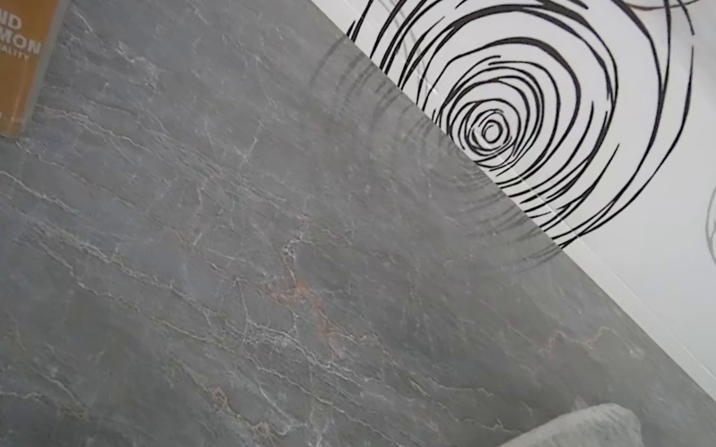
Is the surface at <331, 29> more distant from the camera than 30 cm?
yep
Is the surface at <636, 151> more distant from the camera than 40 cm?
yep
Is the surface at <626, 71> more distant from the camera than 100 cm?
nope
